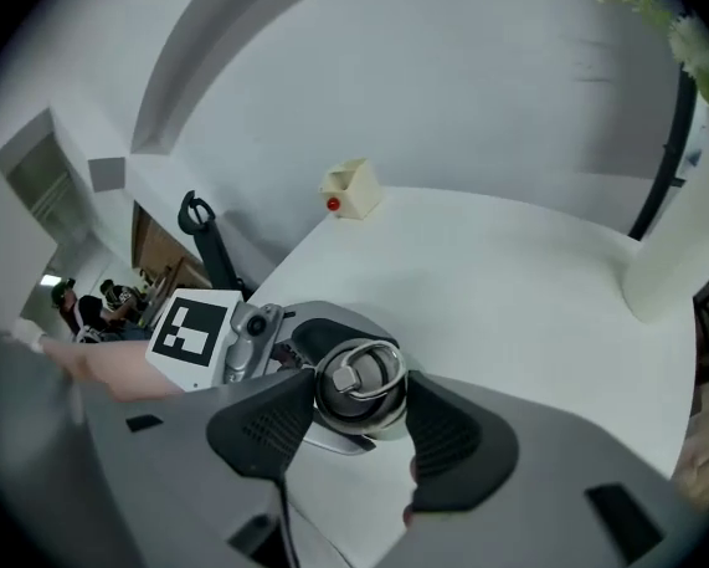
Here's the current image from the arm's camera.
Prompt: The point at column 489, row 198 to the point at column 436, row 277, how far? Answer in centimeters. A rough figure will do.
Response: About 22 cm.

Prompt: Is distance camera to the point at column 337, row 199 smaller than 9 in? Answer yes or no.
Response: No.

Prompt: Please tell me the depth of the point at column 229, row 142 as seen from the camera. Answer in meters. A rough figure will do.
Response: About 0.58 m.

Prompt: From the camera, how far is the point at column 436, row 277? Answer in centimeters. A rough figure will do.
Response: About 27 cm.

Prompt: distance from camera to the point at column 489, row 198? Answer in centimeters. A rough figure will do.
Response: About 30 cm.

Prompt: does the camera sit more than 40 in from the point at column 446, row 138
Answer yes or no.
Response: No.

